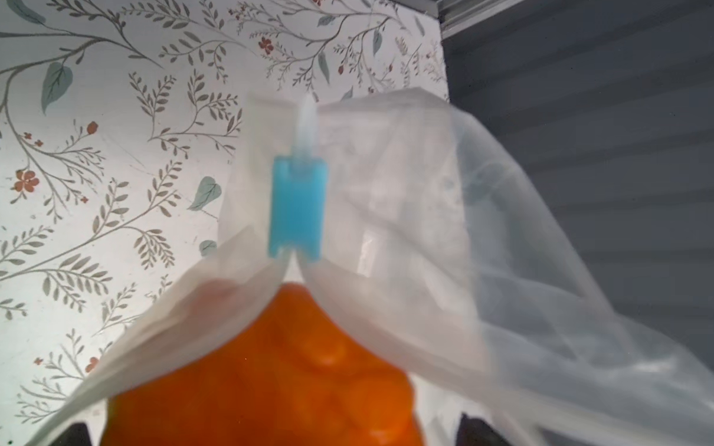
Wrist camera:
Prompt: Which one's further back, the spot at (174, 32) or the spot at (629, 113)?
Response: The spot at (629, 113).

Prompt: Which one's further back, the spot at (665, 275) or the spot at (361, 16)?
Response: The spot at (665, 275).

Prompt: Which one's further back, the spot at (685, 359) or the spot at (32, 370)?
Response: The spot at (685, 359).

